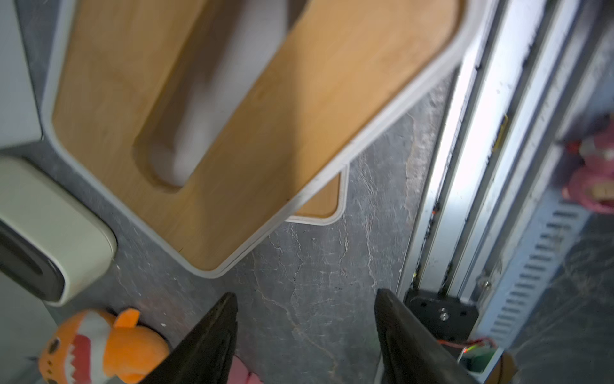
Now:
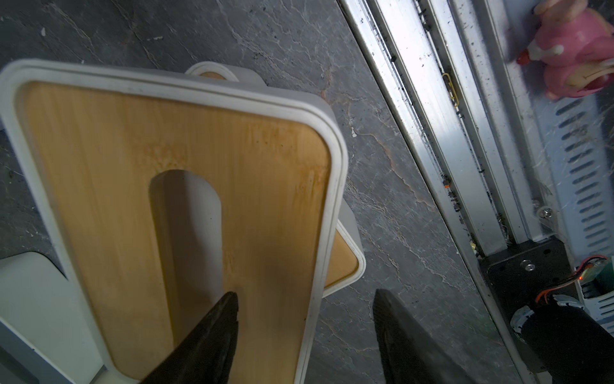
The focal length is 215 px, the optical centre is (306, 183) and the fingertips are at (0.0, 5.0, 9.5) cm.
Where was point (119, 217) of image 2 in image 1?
out of view
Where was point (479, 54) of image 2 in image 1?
[544, 119]
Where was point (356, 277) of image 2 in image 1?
[327, 223]
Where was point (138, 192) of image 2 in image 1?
out of view
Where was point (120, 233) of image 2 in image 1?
out of view
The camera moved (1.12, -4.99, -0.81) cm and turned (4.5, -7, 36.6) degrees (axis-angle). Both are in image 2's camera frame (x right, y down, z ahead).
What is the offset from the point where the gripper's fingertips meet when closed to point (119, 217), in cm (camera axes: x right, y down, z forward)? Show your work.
In image 1: out of view, so can't triangulate
Depth by eye ≈ 9.5 cm
Right of the camera = (x − centre x) × depth / focal length = (119 − 306) × 9.5 / 215 = -8.3 cm
Down from the camera = (y − centre y) × depth / focal length = (217 − 183) × 9.5 / 215 = 1.5 cm
From the fingertips = (right, down, depth) − fingertips = (-8.3, 1.5, 9.5) − (0.0, 5.0, 9.5) = (-8.3, -3.5, 0.0) cm
Is that point where the fingertips would close? no
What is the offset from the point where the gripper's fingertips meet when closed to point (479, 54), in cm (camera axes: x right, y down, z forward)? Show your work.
In image 1: (544, 119)
Lens distortion: small, but non-square pixels can throw off triangulation
Depth by eye ≈ 15.8 cm
Right of the camera ≈ 12.8 cm
Down from the camera ≈ -8.9 cm
From the fingertips = (right, down, depth) − fingertips = (12.8, -8.9, 15.8) − (0.0, 5.0, 9.5) = (12.8, -13.9, 6.3) cm
Is that point where the fingertips would close? no
